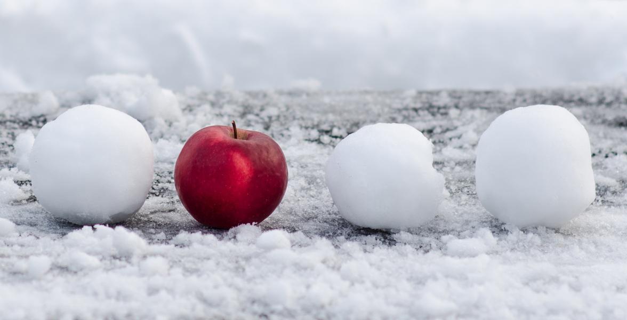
At what distance from the camera does the red apple near (231,176) appear? Answer in a sentence. The image puts the red apple near (231,176) at a depth of 0.697 m.
Distance from the surface at (60,171) to the red apple near (231,176)? Answer in a sentence. The red apple near (231,176) and the surface at (60,171) are 0.112 m apart.
what is distance of the surface at (60,171) to the camera
Tell me briefly. The surface at (60,171) sits 0.692 m from the camera.
How far apart, point to point, are the surface at (82,216) and the surface at (234,169)? Answer in a sentence. The direct distance between the surface at (82,216) and the surface at (234,169) works out to 0.107 m.
Report the depth value at the surface at (251,154). Answer in a sentence. The estimated depth of the surface at (251,154) from the camera is 0.703 m.
How far away does the surface at (234,169) sit from the point where this was shot? Answer in a sentence. In camera coordinates, the surface at (234,169) has a depth of 0.697 m.
